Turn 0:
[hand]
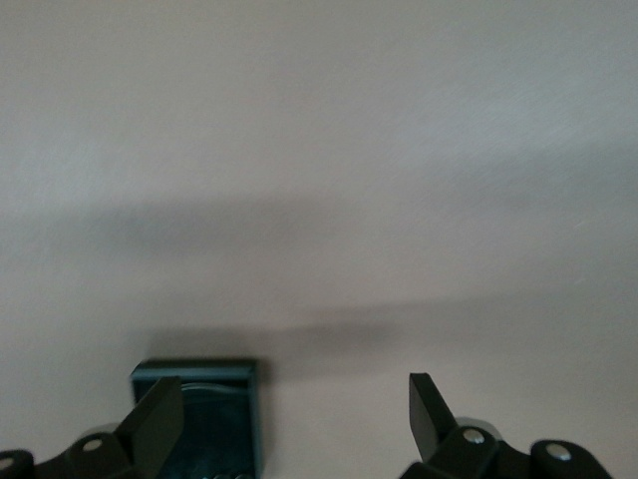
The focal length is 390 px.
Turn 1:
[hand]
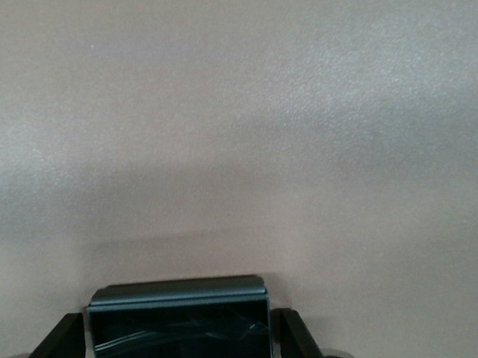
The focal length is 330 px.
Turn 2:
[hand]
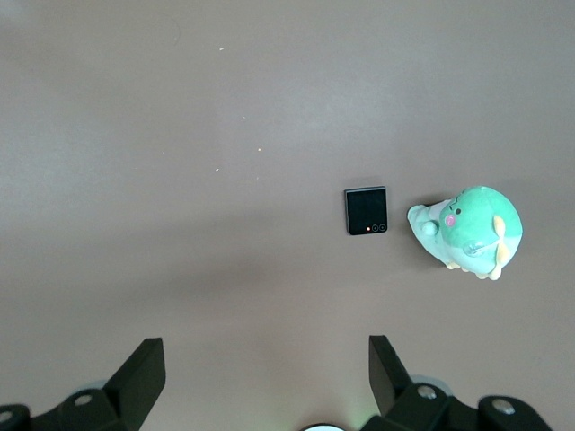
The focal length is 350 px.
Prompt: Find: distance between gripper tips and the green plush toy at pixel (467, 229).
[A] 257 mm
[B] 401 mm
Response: B

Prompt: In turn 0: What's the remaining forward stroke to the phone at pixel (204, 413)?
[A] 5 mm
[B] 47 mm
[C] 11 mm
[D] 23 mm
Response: B

